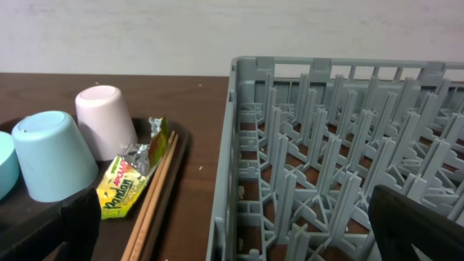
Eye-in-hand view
Could you tell me how far to the left or right the snack wrapper at <132, 167> is from the fingers? (Unit: centimeters) Number only. Use signs: + is right.
-12.4
How far would the fingers have to move in a straight line to touch the blue cup at <59, 167>? (Unit: centimeters) Number only.
27.1
Along the gripper's pointing direction, how far is the fingertip plane from the snack wrapper at <132, 167>? (Unit: centimeters) Number only.
18.9
